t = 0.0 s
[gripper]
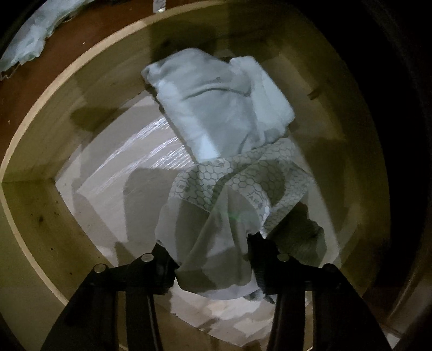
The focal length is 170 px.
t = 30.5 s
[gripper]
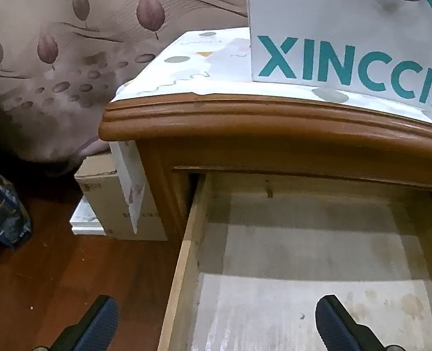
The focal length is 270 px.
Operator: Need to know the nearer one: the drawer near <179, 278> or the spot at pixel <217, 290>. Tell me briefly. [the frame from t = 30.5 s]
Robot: The drawer near <179, 278>.
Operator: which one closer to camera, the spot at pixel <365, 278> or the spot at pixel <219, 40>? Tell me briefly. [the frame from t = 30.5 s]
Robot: The spot at pixel <365, 278> is closer.
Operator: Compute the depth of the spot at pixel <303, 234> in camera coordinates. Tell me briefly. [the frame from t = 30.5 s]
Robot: Depth: 14.0 inches.
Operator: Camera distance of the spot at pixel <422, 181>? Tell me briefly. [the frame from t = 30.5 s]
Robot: Around 8.4 inches.
